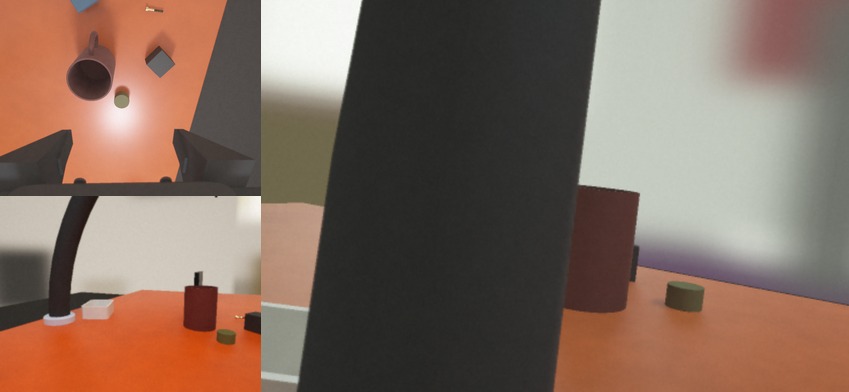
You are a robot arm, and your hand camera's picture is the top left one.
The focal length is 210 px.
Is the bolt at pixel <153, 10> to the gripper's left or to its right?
Right for the bolt at pixel <153, 10>.
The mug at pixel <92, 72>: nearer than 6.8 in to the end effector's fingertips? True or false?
false
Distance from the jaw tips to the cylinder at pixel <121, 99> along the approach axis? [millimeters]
Approximately 318 mm.
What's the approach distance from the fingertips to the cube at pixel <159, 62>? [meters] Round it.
Looks like 0.30 m.
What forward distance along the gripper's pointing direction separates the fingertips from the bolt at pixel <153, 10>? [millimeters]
Around 331 mm to go.
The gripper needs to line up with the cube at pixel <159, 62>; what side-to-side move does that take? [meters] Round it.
Should be 0.07 m right.
